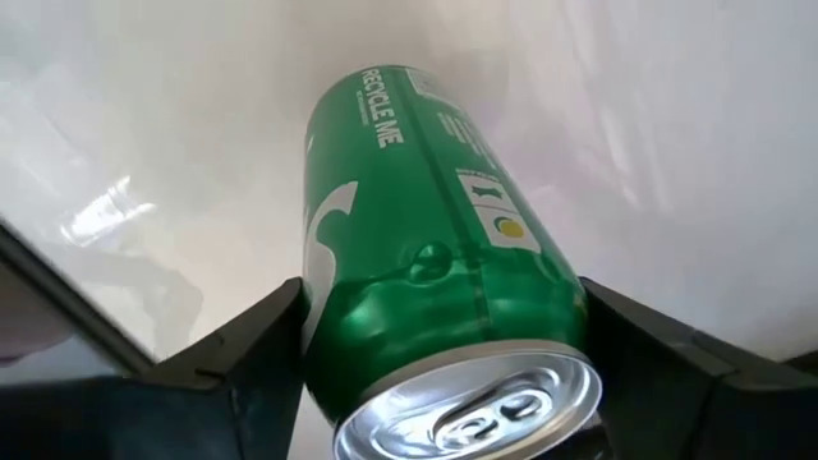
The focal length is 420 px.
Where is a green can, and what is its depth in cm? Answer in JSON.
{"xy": [422, 230], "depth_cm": 7.9}
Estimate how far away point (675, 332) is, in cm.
7.2
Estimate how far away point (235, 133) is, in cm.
17.3
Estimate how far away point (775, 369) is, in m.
0.060
